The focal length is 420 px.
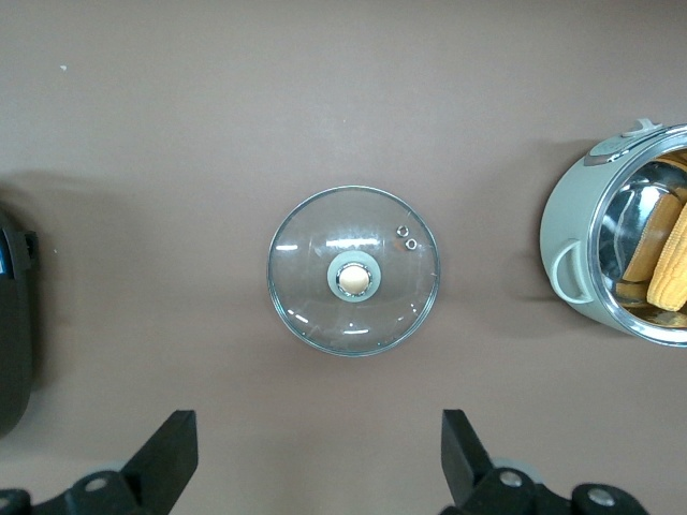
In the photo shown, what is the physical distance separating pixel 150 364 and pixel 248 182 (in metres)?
0.30

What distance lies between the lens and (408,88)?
54.3cm

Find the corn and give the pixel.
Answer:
[672,258]

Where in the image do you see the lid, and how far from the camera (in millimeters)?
(353, 270), 529 millimeters

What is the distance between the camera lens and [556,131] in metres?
0.55

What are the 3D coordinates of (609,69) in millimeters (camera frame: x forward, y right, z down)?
(538, 342, -252)

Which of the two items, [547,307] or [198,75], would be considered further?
[547,307]

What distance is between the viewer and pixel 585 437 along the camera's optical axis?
614 millimetres

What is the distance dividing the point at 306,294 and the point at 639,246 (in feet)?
1.44

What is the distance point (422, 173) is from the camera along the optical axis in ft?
1.83

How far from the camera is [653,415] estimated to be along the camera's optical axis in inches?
23.98

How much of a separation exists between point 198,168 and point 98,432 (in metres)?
0.42

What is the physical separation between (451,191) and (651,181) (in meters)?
0.24

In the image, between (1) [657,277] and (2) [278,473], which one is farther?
(2) [278,473]

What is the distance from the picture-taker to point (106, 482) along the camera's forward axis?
103 millimetres

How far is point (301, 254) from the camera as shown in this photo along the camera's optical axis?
1.891 feet

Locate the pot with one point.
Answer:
(569, 231)

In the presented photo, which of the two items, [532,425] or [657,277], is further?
[532,425]

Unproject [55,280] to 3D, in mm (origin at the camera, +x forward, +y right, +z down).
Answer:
(585, -414, 26)

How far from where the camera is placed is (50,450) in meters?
0.62
